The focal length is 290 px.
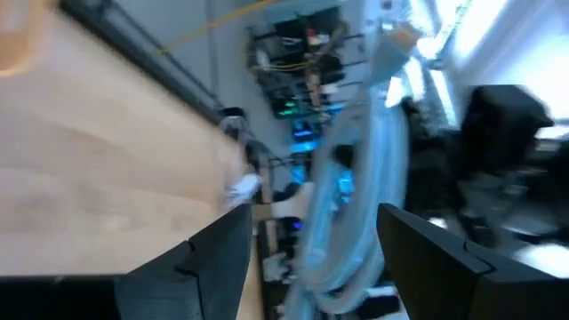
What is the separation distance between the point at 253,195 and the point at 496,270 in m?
0.63

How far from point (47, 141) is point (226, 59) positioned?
10.110ft

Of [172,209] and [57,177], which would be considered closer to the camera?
[57,177]

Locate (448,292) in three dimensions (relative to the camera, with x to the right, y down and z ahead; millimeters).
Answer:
(38, 30, 66)

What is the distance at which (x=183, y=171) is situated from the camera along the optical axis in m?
0.44

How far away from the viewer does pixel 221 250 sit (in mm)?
72

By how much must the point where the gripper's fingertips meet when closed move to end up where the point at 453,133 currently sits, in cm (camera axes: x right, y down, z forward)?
(12.5, -4.3, 12.2)

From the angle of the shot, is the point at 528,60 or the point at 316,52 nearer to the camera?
the point at 528,60

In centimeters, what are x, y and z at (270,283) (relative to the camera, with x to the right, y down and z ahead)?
(-3.8, 28.6, 68.2)

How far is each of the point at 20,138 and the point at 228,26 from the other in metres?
3.52

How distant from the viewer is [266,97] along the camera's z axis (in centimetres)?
409.1

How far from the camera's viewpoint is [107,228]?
281mm

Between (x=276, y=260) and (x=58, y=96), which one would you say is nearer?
(x=58, y=96)

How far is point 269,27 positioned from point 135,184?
3.84m

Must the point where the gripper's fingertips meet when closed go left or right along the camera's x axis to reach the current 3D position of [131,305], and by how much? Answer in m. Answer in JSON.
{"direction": "left", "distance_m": 0.031}

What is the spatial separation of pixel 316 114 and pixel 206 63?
6.224 feet

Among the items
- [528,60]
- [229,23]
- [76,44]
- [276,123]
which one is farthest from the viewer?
[276,123]

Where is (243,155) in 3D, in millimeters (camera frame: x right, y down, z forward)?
(-109, -19, 721)

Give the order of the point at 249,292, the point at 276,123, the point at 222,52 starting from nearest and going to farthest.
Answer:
1. the point at 249,292
2. the point at 222,52
3. the point at 276,123

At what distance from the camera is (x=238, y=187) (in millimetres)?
577

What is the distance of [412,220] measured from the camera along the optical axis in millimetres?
88

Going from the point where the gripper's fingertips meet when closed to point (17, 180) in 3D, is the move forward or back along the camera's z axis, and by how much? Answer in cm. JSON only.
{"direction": "forward", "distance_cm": 10.2}

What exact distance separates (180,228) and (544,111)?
1.334ft

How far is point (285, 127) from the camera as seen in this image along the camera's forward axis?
14.602 ft

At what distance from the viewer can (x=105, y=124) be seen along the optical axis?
0.995 feet

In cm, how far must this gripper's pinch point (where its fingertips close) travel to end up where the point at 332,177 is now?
11.6

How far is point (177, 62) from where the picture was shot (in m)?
2.19
